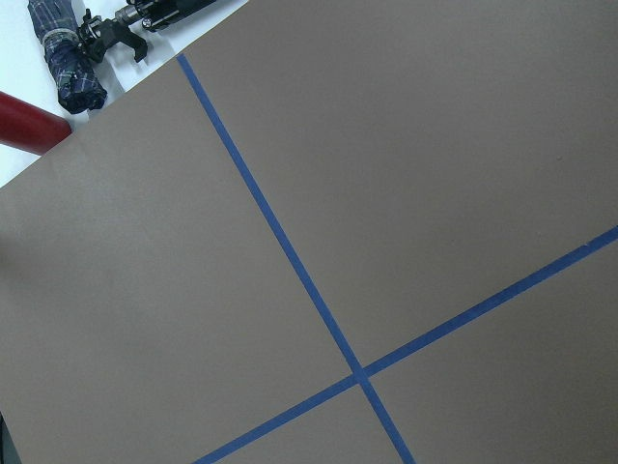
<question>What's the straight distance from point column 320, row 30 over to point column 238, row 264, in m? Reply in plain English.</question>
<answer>That's roughly 0.259 m.</answer>
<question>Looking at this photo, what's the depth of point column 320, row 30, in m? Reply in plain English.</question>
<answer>The camera is 0.470 m from point column 320, row 30.</answer>
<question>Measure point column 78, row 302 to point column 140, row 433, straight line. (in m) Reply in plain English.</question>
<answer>0.164 m or so.</answer>
